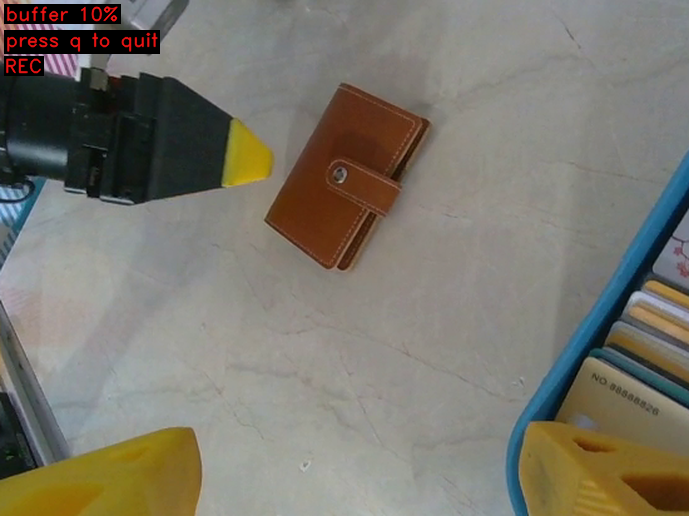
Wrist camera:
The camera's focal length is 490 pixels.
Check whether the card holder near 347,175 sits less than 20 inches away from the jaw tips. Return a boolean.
true
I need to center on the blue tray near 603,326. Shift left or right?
right
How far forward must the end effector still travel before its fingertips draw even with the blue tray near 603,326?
3.8 inches
